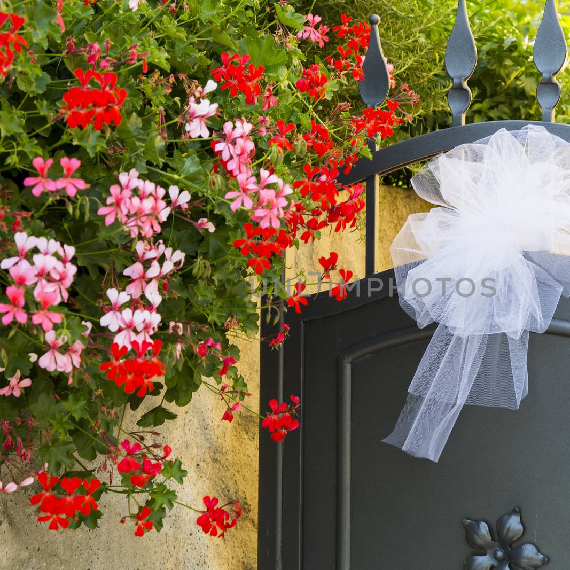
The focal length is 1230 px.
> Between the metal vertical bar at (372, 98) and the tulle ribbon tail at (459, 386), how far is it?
They're about 0.58 m apart.
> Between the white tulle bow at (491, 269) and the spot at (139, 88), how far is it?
They're about 0.69 m apart.
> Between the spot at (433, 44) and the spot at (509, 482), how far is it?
They're about 1.10 m apart.
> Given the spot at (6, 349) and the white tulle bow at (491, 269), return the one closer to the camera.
The spot at (6, 349), I think.
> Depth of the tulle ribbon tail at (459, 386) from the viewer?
2.19 m, roughly.
